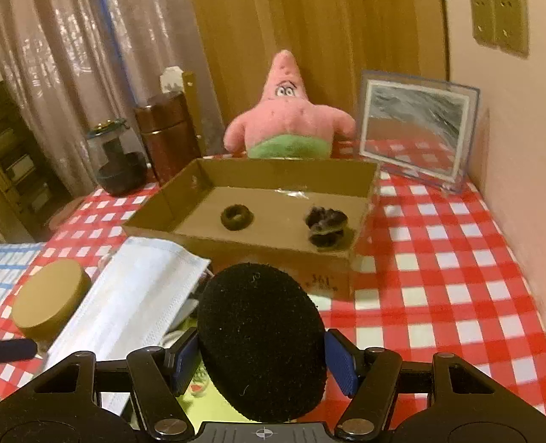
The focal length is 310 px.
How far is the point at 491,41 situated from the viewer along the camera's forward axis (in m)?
0.324

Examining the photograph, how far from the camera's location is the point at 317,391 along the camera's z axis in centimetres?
11.3

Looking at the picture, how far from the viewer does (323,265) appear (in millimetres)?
318

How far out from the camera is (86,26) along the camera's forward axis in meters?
1.266

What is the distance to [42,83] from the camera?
1.504m

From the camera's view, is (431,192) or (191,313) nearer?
(191,313)

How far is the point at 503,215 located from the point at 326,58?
0.436m

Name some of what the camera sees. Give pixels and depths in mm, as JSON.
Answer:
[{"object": "open cardboard box", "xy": [265, 252], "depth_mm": 337}, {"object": "pink starfish plush", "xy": [288, 122], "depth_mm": 522}]

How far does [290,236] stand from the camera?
443 millimetres

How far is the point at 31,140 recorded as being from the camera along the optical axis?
180.9cm

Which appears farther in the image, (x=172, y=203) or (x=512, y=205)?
(x=172, y=203)

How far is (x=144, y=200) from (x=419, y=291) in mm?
551

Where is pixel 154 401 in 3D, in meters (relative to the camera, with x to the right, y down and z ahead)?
(-0.027, 0.040, 0.060)

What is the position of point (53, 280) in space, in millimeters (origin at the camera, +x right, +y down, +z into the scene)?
(-210, 51, 249)

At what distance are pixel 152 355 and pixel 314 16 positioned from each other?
64.0cm

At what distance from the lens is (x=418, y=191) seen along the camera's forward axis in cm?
48.2

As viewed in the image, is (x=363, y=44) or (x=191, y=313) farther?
(x=363, y=44)

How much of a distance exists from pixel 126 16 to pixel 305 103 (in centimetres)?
138.1
